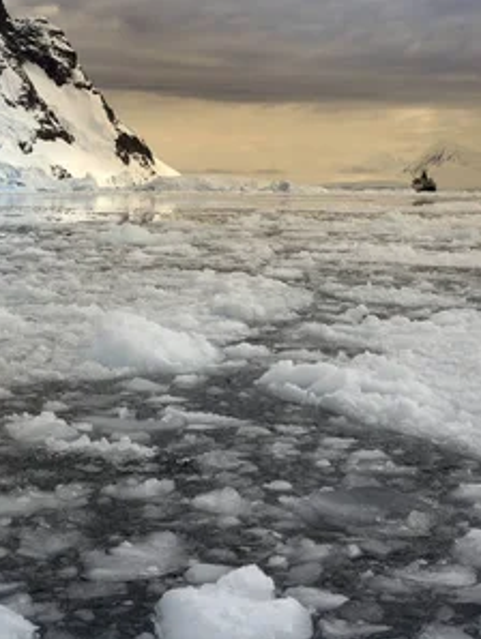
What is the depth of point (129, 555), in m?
3.428
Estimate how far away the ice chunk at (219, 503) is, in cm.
407.8
